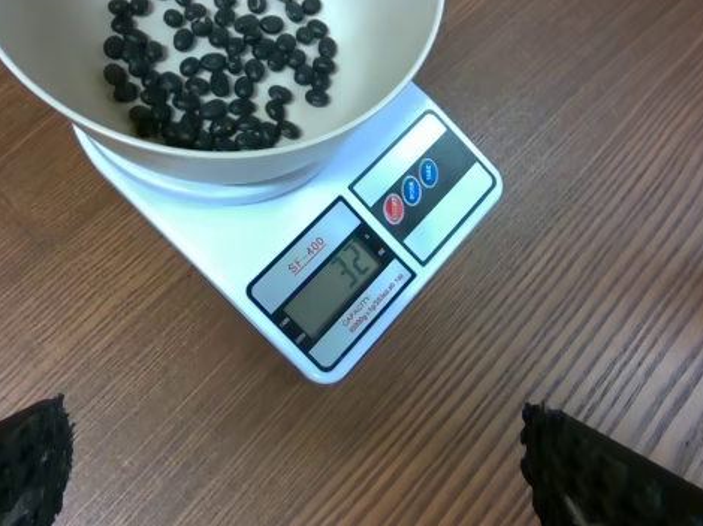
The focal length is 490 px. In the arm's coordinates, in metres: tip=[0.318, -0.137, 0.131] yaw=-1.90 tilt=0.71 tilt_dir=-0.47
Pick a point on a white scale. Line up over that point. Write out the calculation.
White scale: at (322, 257)
Where the gripper would land: (271, 401)
Offset right in the picture ≈ 0.022 m
Offset up in the picture ≈ 0.067 m
Picture right, in the arm's axes = (cos(yaw), sin(yaw)) = (cos(-1.90), sin(-1.90)) = (-0.323, -0.946)
Picture up, in the arm's axes = (-sin(yaw), cos(yaw)) = (0.946, -0.323)
Move = offset right * picture right + offset up * picture up = 0.022 * (-0.323, -0.946) + 0.067 * (0.946, -0.323) = (0.056, -0.042) m
Goal = tip + move = (0.318, -0.137) + (0.056, -0.042) = (0.374, -0.179) m
Distance to move = sqrt(0.056^2 + (-0.042)^2) = 0.070 m
Lined up before moving (within 0.02 m)? 0.070 >= 0.02, so no
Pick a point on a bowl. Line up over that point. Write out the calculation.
Bowl: at (45, 24)
Where the gripper would land: (271, 401)
Offset right in the picture ≈ -0.098 m
Offset up in the picture ≈ 0.146 m
Picture right, in the arm's axes = (cos(yaw), sin(yaw)) = (cos(-1.90), sin(-1.90)) = (-0.323, -0.946)
Picture up, in the arm's axes = (-sin(yaw), cos(yaw)) = (0.946, -0.323)
Move = offset right * picture right + offset up * picture up = -0.098 * (-0.323, -0.946) + 0.146 * (0.946, -0.323) = (0.170, 0.046) m
Goal = tip + move = (0.318, -0.137) + (0.170, 0.046) = (0.488, -0.091) m
Distance to move = sqrt(0.170^2 + 0.046^2) = 0.176 m
Lined up before moving (within 0.02 m)? 0.176 >= 0.02, so no
